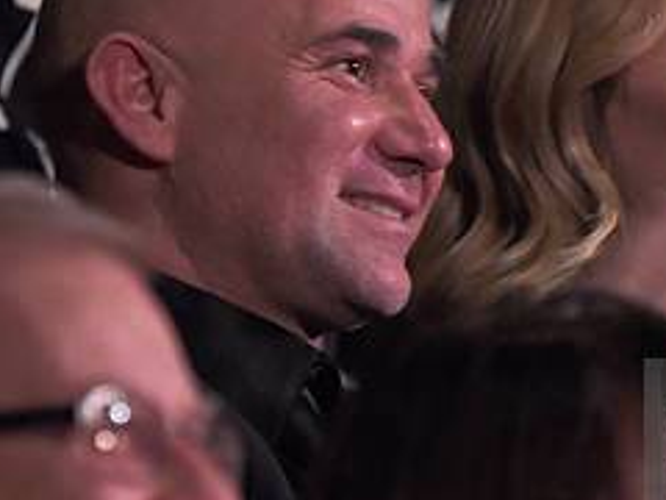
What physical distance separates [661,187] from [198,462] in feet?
9.09

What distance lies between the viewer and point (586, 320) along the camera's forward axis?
18.6 ft

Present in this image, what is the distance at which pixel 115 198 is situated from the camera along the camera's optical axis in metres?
7.47

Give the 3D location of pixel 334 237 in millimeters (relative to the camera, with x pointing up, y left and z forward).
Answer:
(11, -1, 7419)

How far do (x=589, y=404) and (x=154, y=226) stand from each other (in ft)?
6.32

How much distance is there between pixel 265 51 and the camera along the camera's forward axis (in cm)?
750

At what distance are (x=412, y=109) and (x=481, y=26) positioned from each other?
0.41 m

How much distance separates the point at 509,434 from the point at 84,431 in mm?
520

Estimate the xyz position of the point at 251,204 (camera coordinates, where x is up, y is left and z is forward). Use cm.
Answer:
(4, 7, 744)

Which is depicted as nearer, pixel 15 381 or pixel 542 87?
pixel 15 381

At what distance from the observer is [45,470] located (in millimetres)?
5071

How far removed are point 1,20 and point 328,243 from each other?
1502 mm

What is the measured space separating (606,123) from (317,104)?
0.51 m

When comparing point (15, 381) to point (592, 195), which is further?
point (592, 195)

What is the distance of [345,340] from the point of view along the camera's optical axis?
848 centimetres

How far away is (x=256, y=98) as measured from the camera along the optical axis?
7.47 m

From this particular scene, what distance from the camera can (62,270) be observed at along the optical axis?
5.18m

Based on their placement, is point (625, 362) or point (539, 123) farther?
point (539, 123)

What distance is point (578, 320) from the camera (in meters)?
5.68

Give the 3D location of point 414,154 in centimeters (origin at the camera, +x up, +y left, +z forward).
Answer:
(9, -7, 750)

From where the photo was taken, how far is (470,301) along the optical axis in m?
7.54
